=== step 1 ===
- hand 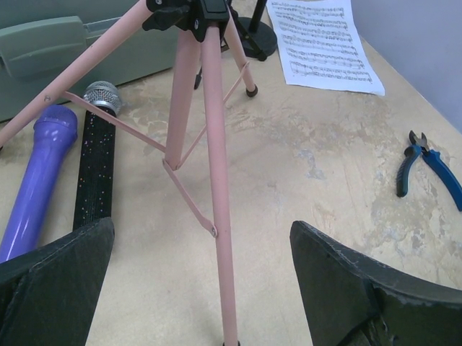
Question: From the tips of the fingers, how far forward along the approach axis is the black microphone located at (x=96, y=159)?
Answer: 7.0 inches

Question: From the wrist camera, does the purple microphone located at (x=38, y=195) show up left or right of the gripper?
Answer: left

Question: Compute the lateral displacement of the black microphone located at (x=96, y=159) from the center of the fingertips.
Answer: left by 5.3 inches

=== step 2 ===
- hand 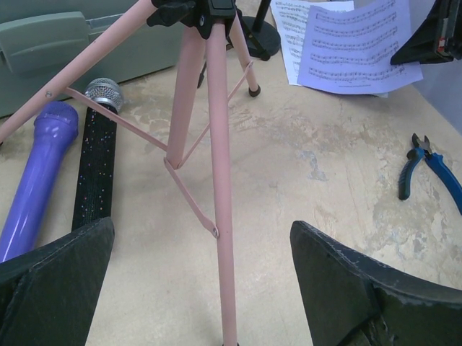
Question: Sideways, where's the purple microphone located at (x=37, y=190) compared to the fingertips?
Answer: left by 7.3 inches

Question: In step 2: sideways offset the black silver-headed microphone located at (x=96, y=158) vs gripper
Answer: left by 5.2 inches

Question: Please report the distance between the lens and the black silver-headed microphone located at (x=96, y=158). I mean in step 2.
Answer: 14.2 inches

